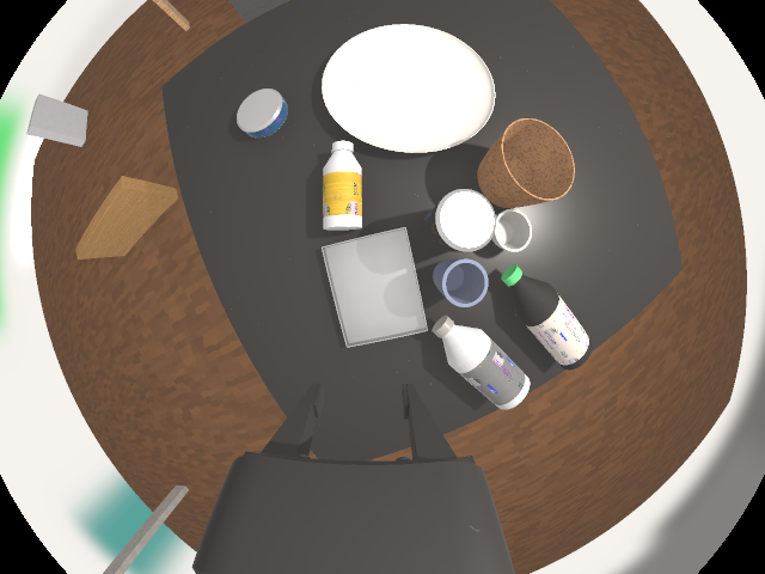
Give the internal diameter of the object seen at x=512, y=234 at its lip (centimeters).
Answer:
5.2
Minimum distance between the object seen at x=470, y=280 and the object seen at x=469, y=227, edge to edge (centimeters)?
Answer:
0.8
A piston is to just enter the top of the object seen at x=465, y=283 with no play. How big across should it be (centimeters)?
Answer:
4.7
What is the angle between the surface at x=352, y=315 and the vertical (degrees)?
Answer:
90
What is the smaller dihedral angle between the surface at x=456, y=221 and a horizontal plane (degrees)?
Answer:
0
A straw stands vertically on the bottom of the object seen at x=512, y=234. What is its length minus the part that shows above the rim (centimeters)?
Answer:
4.0
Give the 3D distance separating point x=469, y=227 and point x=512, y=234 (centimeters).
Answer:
15.7
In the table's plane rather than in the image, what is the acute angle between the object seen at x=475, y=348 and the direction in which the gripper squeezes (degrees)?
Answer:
43
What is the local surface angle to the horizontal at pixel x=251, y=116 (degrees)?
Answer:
0
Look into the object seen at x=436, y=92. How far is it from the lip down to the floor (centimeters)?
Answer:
2.4
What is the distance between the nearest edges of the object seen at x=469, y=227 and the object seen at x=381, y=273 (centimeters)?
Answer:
2.3
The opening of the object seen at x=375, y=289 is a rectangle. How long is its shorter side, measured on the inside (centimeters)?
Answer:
11.9
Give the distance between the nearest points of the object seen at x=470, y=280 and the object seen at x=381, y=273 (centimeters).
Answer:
2.3
